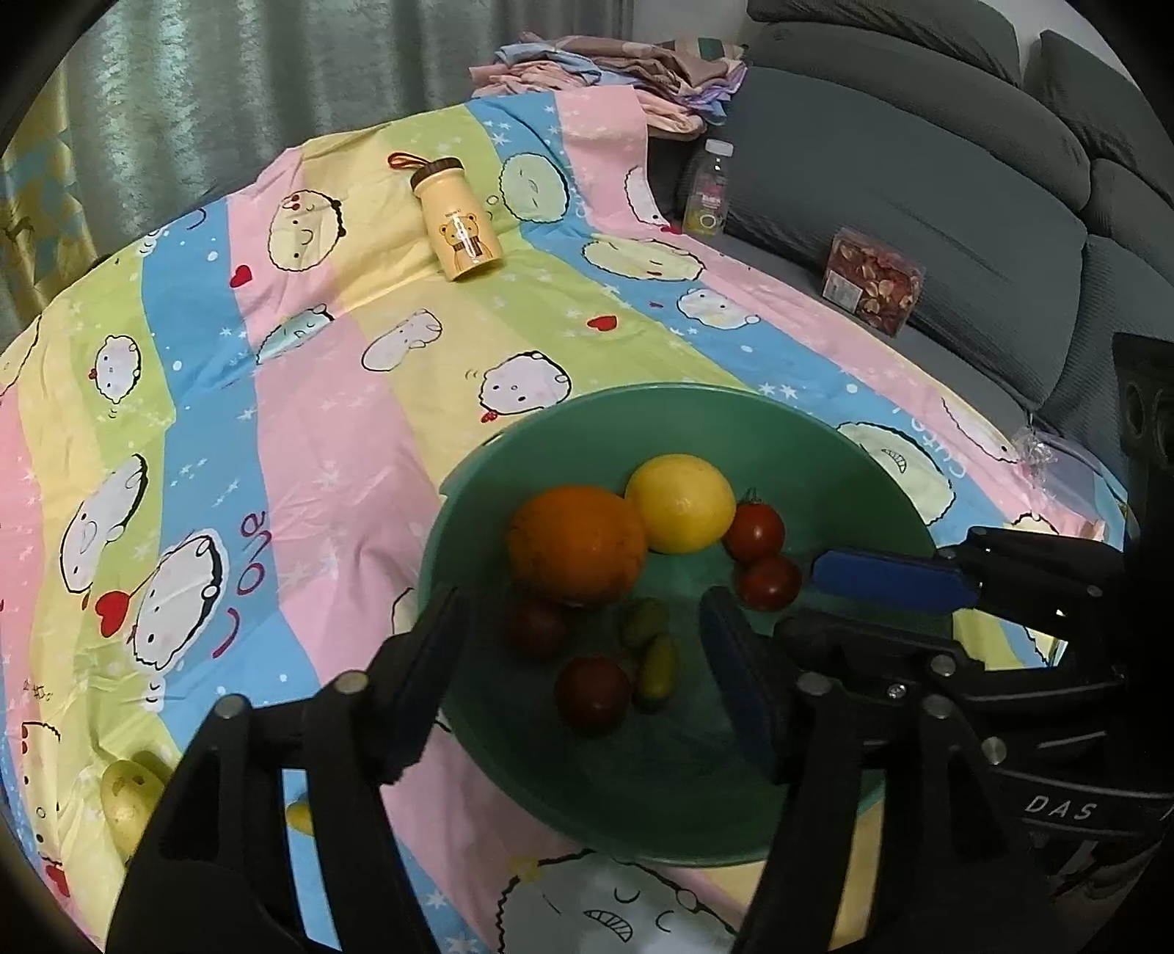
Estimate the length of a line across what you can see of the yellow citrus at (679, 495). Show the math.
Physical span ≈ 5.2 cm
Edge pixels: (660, 455), (705, 548)
Span in pixels = sqrt((705 - 660)^2 + (548 - 455)^2) = 103 px
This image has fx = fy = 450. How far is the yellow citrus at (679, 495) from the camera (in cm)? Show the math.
Depth = focal length * physical span / span in pixels = 450 * 5.2 / 103 = 22.7 cm
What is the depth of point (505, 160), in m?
0.46
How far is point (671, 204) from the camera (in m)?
0.66
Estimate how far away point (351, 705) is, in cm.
6.4
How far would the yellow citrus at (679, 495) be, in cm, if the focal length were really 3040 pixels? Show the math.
Depth = focal length * physical span / span in pixels = 3040 * 5.2 / 103 = 153.5 cm
